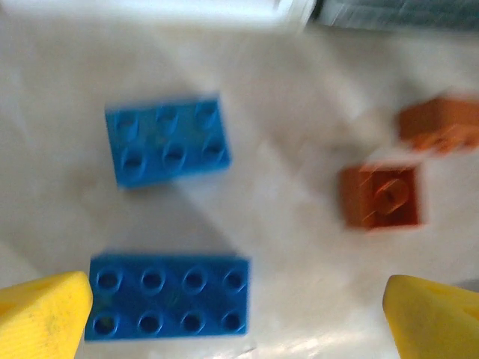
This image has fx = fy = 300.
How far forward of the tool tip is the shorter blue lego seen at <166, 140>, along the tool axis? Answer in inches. about 1.8 in
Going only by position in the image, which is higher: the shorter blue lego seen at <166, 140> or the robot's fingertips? the shorter blue lego seen at <166, 140>
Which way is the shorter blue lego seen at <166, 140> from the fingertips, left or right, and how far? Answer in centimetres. left by 2.9 cm
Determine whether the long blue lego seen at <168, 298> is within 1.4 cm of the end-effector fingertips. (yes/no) no
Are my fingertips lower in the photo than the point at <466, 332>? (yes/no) no
